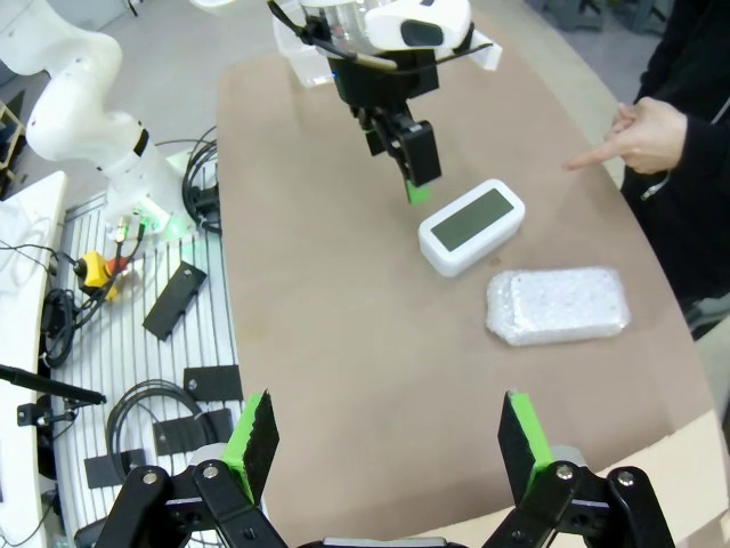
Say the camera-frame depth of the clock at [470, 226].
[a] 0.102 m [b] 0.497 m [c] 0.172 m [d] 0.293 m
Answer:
[b]
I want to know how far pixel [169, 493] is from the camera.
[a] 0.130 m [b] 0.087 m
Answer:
[b]
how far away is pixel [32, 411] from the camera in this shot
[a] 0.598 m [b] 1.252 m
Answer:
[a]
